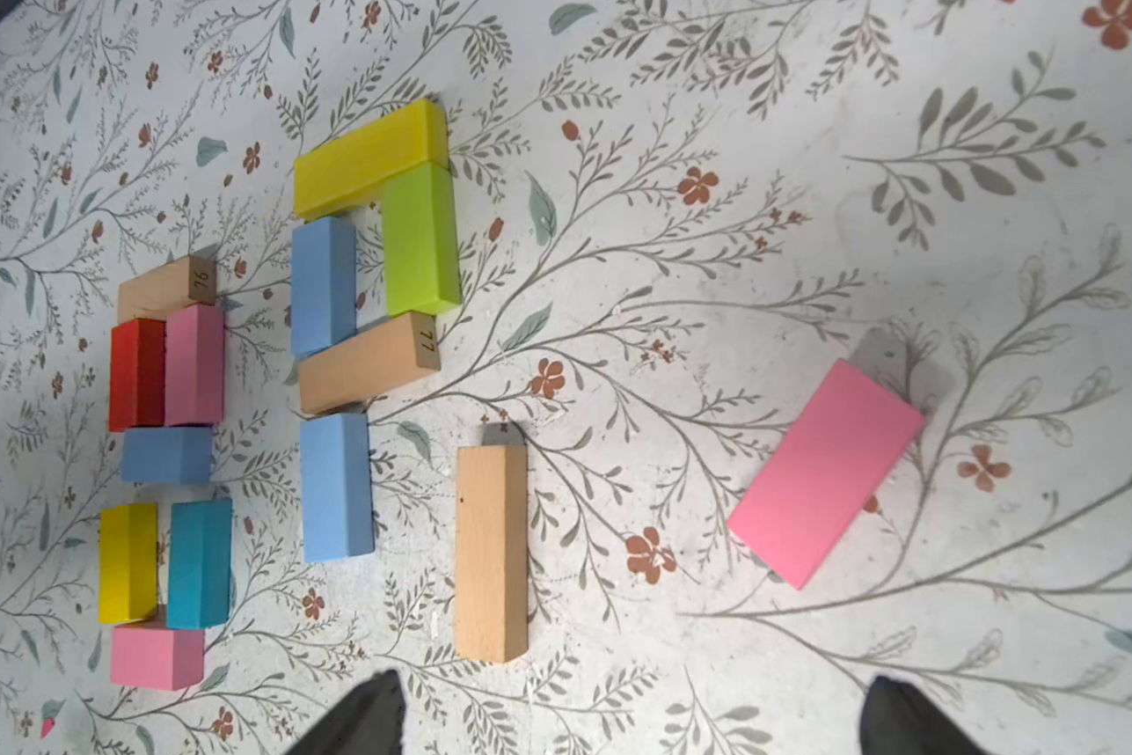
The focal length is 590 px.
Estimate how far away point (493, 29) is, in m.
0.271
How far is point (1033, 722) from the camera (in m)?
0.160
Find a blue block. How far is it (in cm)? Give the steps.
Position in the image: (334, 436)
Edges: (302, 489), (370, 485)
Span in the image = sqrt((370 - 302)^2 + (489 - 485)^2) = 68 px
Real span ≈ 3.1 cm
Depth = focal length * real span / span in the image = 590 * 3.1 / 68 = 26.9 cm
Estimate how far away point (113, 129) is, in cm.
41.8
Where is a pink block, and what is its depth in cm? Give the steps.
Position in the image: (856, 428)
Edges: (761, 559), (883, 388)
Span in the image = sqrt((883 - 761)^2 + (559 - 388)^2) = 210 px
Real span ≈ 6.0 cm
Depth = focal length * real span / span in the image = 590 * 6.0 / 210 = 16.9 cm
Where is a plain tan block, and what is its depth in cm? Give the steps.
Position in the image: (492, 465)
Edges: (456, 554), (526, 554)
Span in the image = 526 - 456 = 70 px
Real span ≈ 2.7 cm
Depth = focal length * real span / span in the image = 590 * 2.7 / 70 = 22.8 cm
